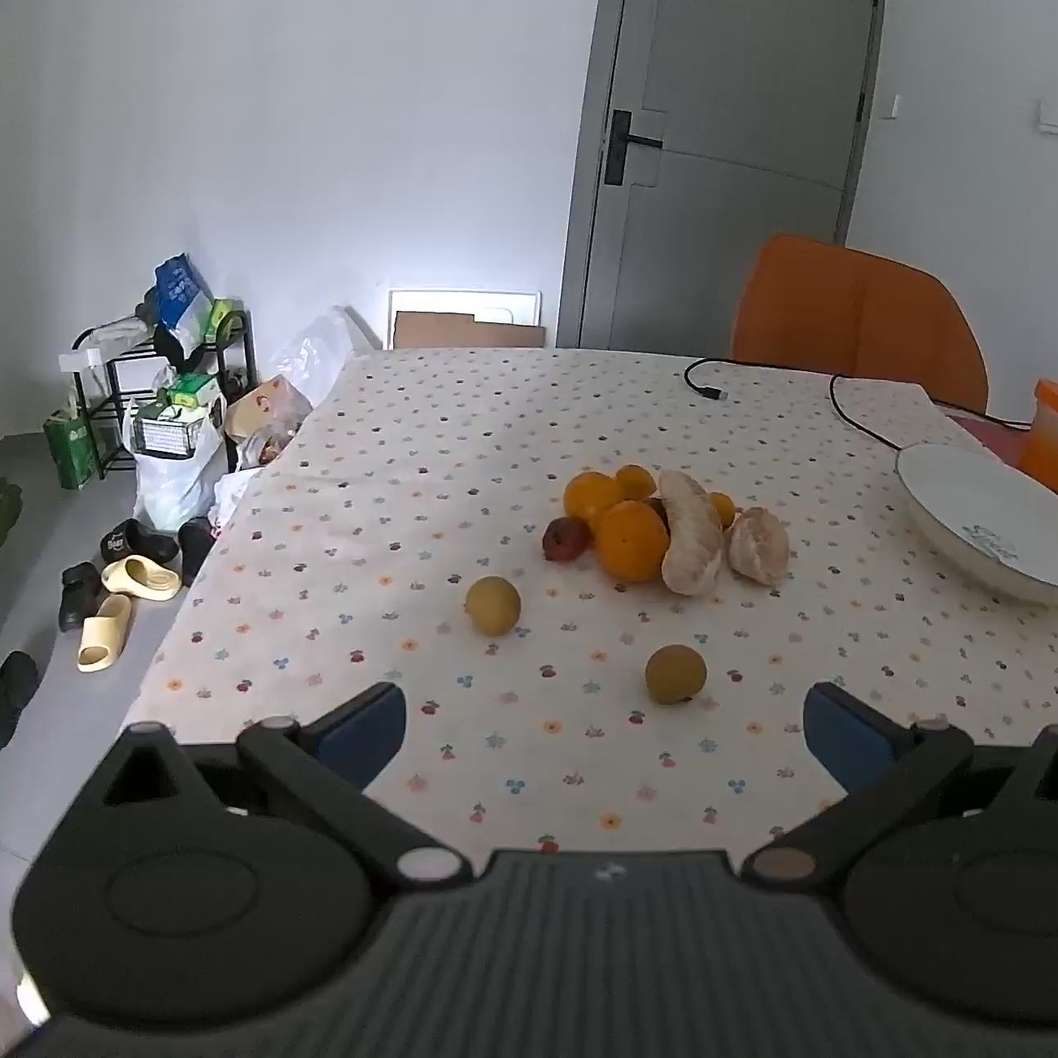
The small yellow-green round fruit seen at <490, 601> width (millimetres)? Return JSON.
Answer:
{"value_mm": 26}
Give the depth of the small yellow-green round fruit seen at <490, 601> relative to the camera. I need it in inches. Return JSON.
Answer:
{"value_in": 11.0}
